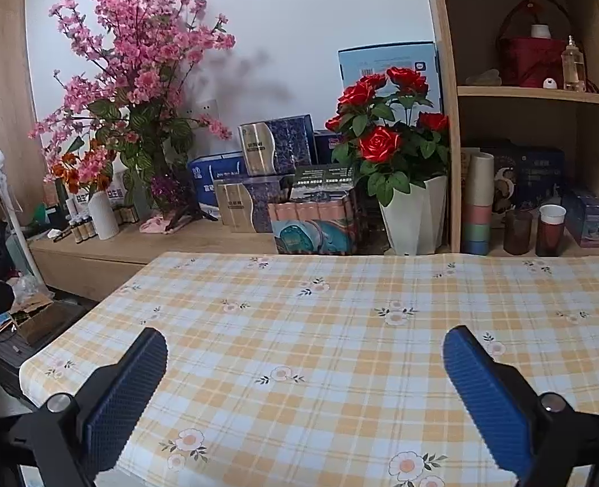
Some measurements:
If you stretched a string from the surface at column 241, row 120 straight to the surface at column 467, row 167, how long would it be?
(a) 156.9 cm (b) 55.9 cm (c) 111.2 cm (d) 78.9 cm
(d) 78.9 cm
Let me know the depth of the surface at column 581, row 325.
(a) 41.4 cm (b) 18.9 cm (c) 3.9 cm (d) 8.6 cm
(a) 41.4 cm
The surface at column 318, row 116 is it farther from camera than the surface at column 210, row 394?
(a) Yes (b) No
(a) Yes
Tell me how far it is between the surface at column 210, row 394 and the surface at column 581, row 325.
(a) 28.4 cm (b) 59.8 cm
(b) 59.8 cm
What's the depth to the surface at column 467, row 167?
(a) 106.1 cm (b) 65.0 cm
(b) 65.0 cm
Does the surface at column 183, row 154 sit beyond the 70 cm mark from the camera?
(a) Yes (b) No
(a) Yes
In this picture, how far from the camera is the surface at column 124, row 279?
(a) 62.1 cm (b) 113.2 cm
(b) 113.2 cm
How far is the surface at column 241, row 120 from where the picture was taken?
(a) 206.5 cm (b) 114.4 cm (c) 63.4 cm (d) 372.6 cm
(b) 114.4 cm
